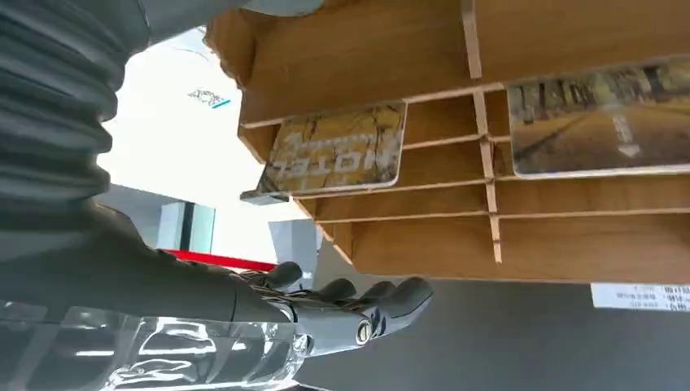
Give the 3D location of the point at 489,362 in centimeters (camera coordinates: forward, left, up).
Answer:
(28.3, -11.6, -13.3)

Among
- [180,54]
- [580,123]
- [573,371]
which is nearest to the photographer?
[580,123]

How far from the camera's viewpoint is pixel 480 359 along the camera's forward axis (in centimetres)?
28.7

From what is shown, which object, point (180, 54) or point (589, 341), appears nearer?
point (180, 54)

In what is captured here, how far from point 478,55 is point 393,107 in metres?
0.033

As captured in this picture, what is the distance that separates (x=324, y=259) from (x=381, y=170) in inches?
11.81

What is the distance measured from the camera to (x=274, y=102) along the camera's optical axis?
0.152 metres

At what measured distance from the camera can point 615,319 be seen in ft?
0.851

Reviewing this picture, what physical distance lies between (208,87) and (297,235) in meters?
1.477

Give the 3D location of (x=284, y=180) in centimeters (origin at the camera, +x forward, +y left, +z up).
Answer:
(12.9, 2.2, 0.7)

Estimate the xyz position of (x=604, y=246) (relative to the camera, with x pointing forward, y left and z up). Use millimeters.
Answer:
(201, -149, -28)

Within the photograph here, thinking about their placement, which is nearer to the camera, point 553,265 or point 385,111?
point 385,111

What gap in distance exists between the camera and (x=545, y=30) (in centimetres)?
11.5

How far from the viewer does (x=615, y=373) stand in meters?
0.245

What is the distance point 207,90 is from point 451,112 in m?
0.160

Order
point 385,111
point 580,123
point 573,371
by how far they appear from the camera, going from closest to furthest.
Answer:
point 580,123 < point 385,111 < point 573,371

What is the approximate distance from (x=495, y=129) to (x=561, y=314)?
215 mm

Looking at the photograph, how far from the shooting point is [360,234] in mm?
258

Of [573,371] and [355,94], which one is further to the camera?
[573,371]

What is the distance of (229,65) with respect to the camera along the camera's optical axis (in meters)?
0.157

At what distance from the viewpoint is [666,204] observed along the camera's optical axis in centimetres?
15.1

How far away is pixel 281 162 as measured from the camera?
0.135 meters

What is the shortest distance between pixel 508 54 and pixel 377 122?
0.161 feet
